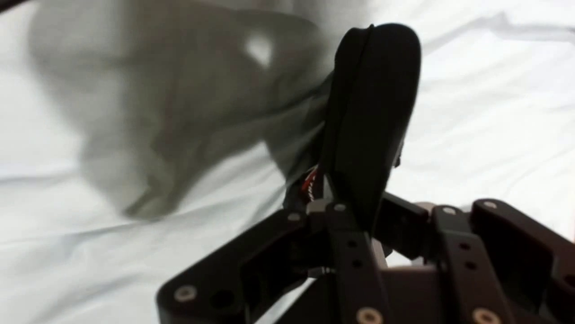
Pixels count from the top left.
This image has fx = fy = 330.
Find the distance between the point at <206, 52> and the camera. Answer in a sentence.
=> From the viewpoint of this photo, the point at <206, 52> is 26.6 cm away.
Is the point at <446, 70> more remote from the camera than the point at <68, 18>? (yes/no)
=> Yes.
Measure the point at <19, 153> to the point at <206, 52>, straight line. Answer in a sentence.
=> The point at <206, 52> lies at a distance from the point at <19, 153> of about 15.7 cm.
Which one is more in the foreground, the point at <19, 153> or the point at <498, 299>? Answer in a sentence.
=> Depth-wise, of the point at <19, 153> and the point at <498, 299>, the nearer is the point at <498, 299>.
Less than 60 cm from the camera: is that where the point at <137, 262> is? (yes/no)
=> Yes.
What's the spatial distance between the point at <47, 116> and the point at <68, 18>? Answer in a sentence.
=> Measured in 3D, the distance from the point at <47, 116> to the point at <68, 18> is 7.2 cm.
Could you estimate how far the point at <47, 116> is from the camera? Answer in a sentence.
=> The camera is separated from the point at <47, 116> by 24.4 cm.
